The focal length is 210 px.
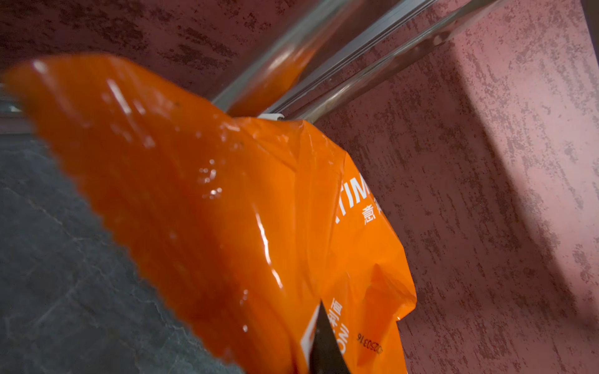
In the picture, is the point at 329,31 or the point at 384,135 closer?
the point at 329,31

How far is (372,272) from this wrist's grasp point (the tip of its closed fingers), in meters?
0.087

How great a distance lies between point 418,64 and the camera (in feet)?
1.102

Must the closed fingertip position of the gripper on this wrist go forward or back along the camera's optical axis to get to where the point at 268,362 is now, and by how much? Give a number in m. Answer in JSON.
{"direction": "back", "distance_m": 0.034}

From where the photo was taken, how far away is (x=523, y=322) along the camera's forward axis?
1.176 feet

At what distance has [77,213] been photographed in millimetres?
125

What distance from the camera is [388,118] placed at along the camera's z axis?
1.212 ft

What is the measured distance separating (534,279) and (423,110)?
1.024 ft

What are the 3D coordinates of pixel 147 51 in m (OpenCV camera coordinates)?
(-0.133, -0.112, 0.187)

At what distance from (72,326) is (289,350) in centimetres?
12.8

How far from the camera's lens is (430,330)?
1.391 feet

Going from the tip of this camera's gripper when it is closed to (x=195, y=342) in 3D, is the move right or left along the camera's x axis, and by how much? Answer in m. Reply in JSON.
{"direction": "left", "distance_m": 0.073}

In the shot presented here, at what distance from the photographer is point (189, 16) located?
0.572 feet

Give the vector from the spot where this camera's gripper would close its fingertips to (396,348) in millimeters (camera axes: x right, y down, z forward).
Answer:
(64, 46, 40)

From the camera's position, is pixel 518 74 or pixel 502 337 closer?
pixel 518 74

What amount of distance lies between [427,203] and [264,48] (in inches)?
15.44

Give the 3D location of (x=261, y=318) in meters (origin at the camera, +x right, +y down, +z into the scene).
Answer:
(-0.010, 0.033, 0.057)

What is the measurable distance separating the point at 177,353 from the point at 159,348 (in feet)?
0.041

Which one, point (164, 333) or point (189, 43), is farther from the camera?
point (189, 43)

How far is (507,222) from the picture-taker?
13.24 inches

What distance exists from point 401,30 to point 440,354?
57.4 cm

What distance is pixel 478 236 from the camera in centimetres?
35.6

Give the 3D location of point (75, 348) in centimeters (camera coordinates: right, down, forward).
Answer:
(-11.3, 7.7, 10.6)

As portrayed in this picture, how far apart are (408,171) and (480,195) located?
0.112 metres

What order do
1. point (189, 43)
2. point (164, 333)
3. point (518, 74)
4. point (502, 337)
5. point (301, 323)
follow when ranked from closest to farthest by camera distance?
point (301, 323)
point (164, 333)
point (189, 43)
point (518, 74)
point (502, 337)

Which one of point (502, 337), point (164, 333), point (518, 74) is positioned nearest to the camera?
point (164, 333)

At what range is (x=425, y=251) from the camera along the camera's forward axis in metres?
0.394
